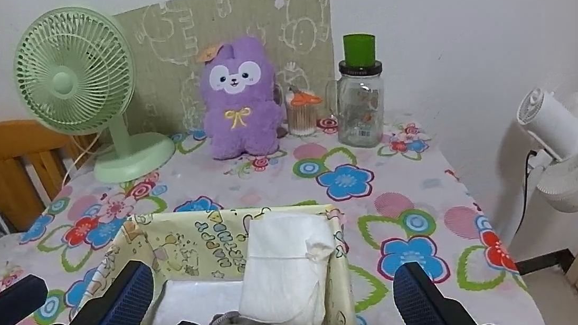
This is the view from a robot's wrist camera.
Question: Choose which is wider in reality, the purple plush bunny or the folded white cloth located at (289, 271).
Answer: the purple plush bunny

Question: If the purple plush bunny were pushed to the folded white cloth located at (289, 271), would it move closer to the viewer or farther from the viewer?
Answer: closer

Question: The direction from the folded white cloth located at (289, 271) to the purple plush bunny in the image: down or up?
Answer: up

